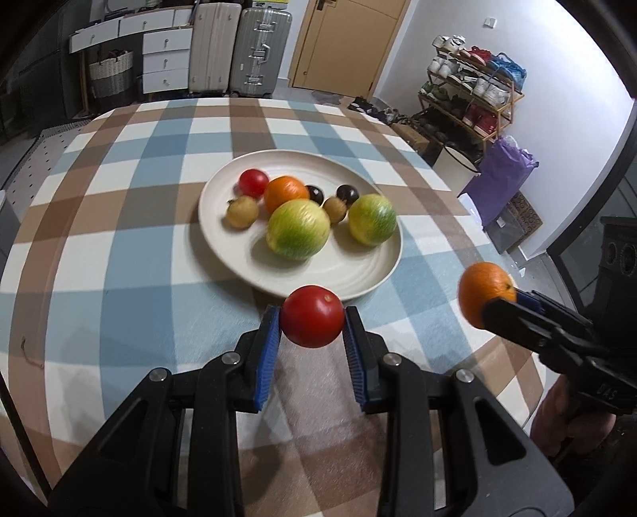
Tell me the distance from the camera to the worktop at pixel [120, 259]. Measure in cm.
20.4 centimetres
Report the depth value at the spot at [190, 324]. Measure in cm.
19.2 centimetres
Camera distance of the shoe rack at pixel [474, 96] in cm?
121.4 centimetres
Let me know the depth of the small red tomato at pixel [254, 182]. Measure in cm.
28.2 centimetres
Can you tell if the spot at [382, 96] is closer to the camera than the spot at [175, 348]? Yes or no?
no
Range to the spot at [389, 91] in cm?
244.2 centimetres
